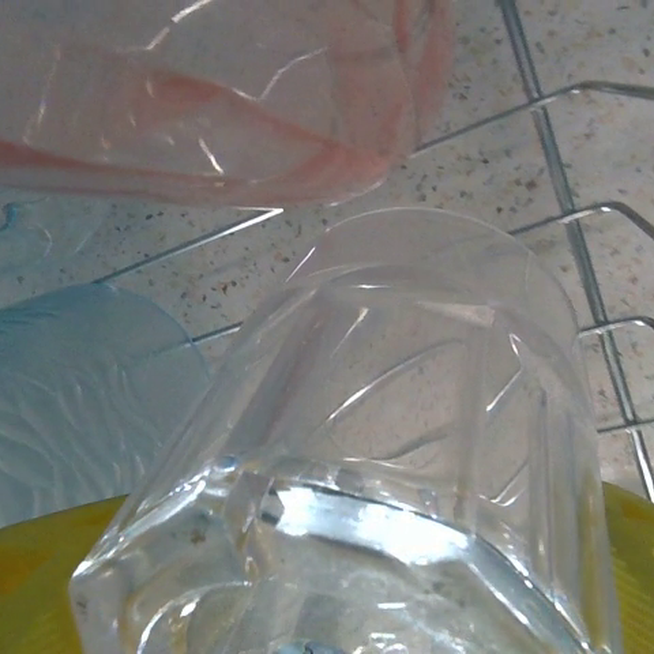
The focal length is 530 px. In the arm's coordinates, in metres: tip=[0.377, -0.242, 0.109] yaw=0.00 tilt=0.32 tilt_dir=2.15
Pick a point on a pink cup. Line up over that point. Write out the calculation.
Pink cup: at (180, 109)
Where the gripper would land: (350, 521)
Gap right in the picture ≈ -0.058 m
Gap up in the picture ≈ 0.081 m
Picture right, in the arm's axes = (cos(yaw), sin(yaw)) = (cos(0.00), sin(0.00)) = (1.000, 0.000)
Picture up, in the arm's axes = (-sin(yaw), cos(yaw)) = (0.000, 1.000)
Move = gap right × picture right + gap up × picture up = -0.058 × (1.000, 0.000) + 0.081 × (0.000, 1.000) = (-0.058, 0.081) m
Target = tip + move = (0.377, -0.242) + (-0.058, 0.081) = (0.319, -0.161) m
Distance to move = √((-0.058)² + 0.081²) = 0.100 m
Already lined up (within 0.02 m)? 0.100 ≥ 0.02, so no
